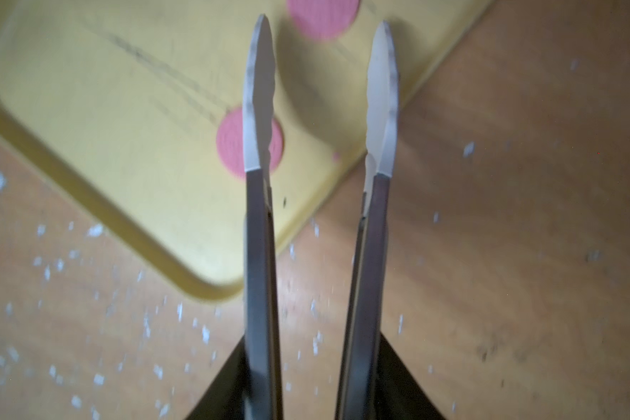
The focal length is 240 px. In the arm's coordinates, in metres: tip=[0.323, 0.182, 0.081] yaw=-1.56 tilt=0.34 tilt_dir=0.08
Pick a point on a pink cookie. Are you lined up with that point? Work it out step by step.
Pink cookie: pixel (322, 12)
Spot straight below the gripper: (310, 269)
Gap right in the picture ≈ 0.007 m
Gap up in the picture ≈ 0.149 m
Picture right, in the arm's axes = (cos(yaw), sin(yaw)) = (cos(-1.56), sin(-1.56)) = (0.011, -1.000)
Picture up, in the arm's axes = (-sin(yaw), cos(yaw)) = (1.000, 0.011)
Move = gap right * picture right + gap up * picture up = 0.007 * (0.011, -1.000) + 0.149 * (1.000, 0.011) = (0.149, -0.005) m
Target = tip + move = (0.323, 0.182) + (0.149, -0.005) = (0.472, 0.177) m
Distance to move = sqrt(0.149^2 + (-0.005)^2) = 0.149 m
Lined up (within 0.02 m)? 0.149 >= 0.02, so no
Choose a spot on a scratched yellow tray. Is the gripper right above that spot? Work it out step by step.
Scratched yellow tray: pixel (104, 79)
Spot straight below the gripper: (310, 269)
Gap right in the picture ≈ -0.132 m
Gap up in the picture ≈ 0.116 m
Picture right, in the arm's axes = (cos(yaw), sin(yaw)) = (cos(-1.56), sin(-1.56)) = (0.011, -1.000)
Picture up, in the arm's axes = (-sin(yaw), cos(yaw)) = (1.000, 0.011)
Move = gap right * picture right + gap up * picture up = -0.132 * (0.011, -1.000) + 0.116 * (1.000, 0.011) = (0.115, 0.133) m
Target = tip + move = (0.323, 0.182) + (0.115, 0.133) = (0.438, 0.315) m
Distance to move = sqrt(0.115^2 + 0.133^2) = 0.176 m
Lined up (within 0.02 m)? 0.176 >= 0.02, so no
